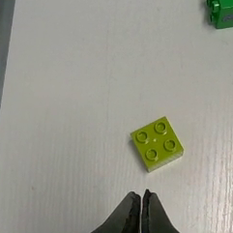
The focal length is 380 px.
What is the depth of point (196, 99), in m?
0.323
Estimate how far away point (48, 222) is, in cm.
30.3
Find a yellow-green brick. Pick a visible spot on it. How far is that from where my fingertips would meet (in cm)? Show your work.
Where the fingertips would meet: pixel (141, 201), depth ≈ 14.9 cm
Yellow-green brick: pixel (158, 143), depth ≈ 29.6 cm
Forward = object depth - fingertip depth = 29.6 - 14.9 = 14.7 cm
Right of the fingertips ≈ 0.6 cm
Down from the fingertips ≈ -2.9 cm
Total distance = √(forward² + right² + down²) = √(14.7² + 0.6² + (-2.9)²) = 15.0 cm
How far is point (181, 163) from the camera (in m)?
0.311
